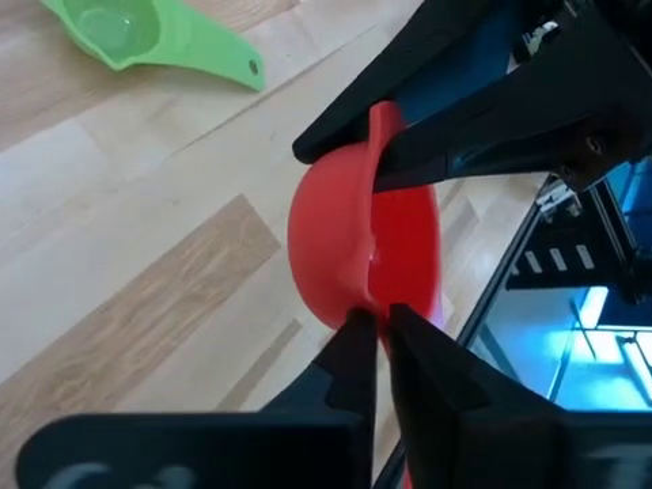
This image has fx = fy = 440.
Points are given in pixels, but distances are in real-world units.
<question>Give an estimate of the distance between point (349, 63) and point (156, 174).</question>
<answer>approximately 8.0 inches</answer>
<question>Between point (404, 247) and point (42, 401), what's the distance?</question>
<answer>approximately 7.8 inches</answer>
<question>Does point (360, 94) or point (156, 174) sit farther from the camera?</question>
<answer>point (156, 174)</answer>
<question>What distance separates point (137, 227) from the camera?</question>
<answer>approximately 10.2 inches</answer>
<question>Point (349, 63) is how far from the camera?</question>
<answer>approximately 15.1 inches</answer>
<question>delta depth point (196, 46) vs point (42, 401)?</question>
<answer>approximately 2.0 inches</answer>
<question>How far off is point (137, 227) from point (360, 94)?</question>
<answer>approximately 7.0 inches</answer>
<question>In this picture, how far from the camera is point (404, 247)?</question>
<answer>approximately 5.7 inches</answer>
